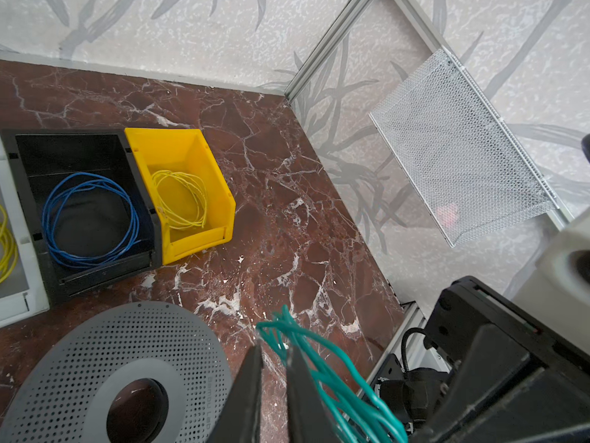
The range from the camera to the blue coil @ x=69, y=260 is 12.3 inches.
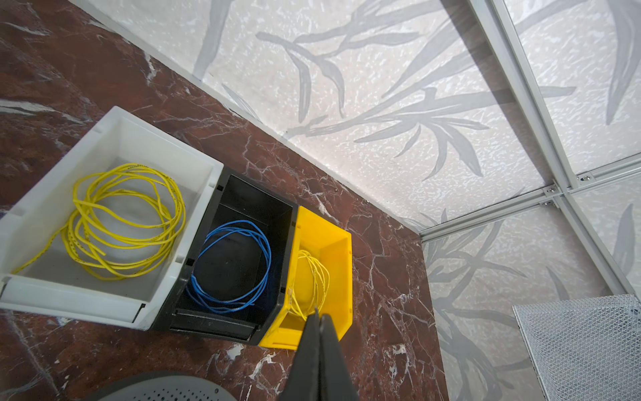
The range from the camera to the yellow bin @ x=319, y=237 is 16.0 inches.
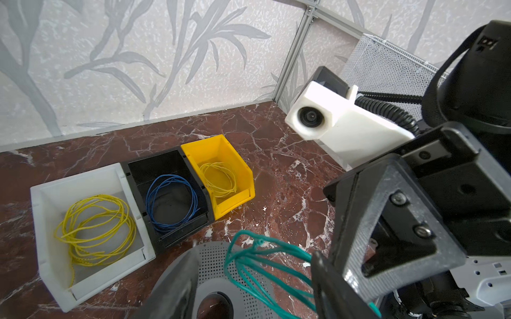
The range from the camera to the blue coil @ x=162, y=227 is 14.6 inches.
